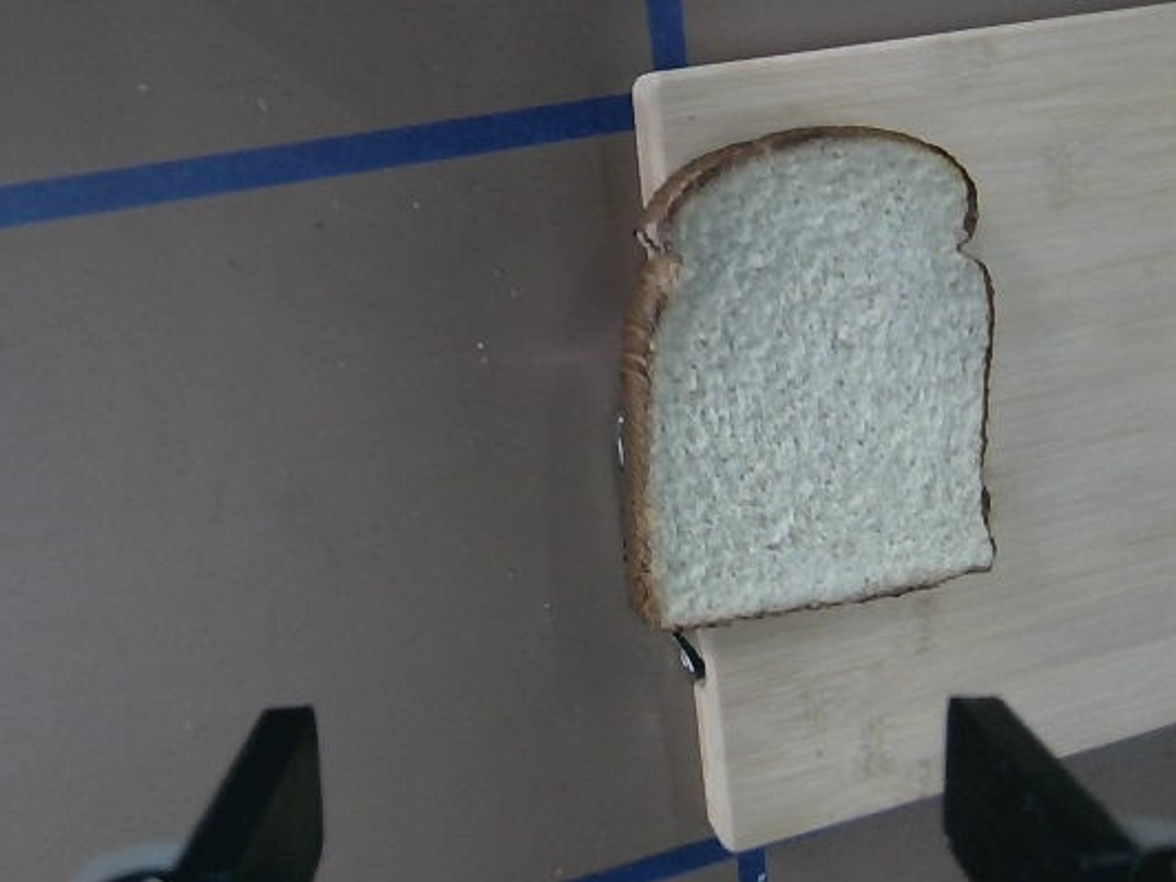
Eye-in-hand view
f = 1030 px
Input: Grasp planning: width of the bread?
A: 67 mm B: 281 mm C: 175 mm D: 108 mm
Output: D
